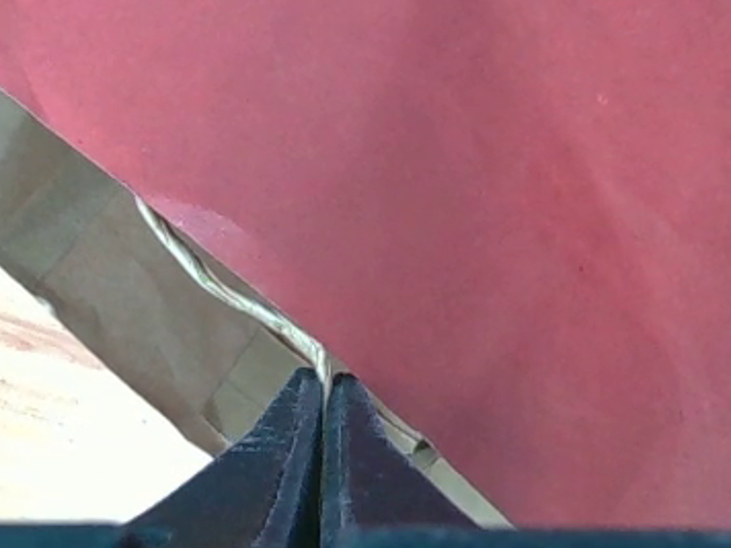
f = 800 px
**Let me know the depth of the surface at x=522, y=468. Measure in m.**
0.153

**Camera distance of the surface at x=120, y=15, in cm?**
17.5

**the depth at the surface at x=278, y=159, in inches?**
6.5

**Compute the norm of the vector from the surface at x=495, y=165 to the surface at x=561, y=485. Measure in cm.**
6.9

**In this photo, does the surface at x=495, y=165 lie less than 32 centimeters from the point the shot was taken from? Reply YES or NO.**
YES

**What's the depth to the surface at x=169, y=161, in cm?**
16.1

